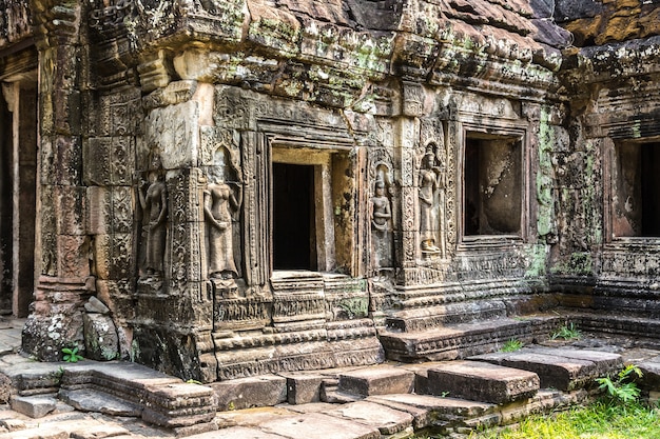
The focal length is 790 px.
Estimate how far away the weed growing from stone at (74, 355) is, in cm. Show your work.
Endpoints: (62, 357), (83, 357)
Physical size ~ 18.4 cm
Apparent size = 83 - 62 = 21 px
Depth = focal length * physical size / apparent size = 790 * 18.4 / 21 = 692.2 cm
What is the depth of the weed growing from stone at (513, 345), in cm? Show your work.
Endpoints: (500, 350), (522, 342)
Physical size ~ 24.6 cm
Apparent size = sqrt((522 - 500)**2 + (350 - 342)**2) = 23 px
Depth = focal length * physical size / apparent size = 790 * 24.6 / 23 = 845.0 cm
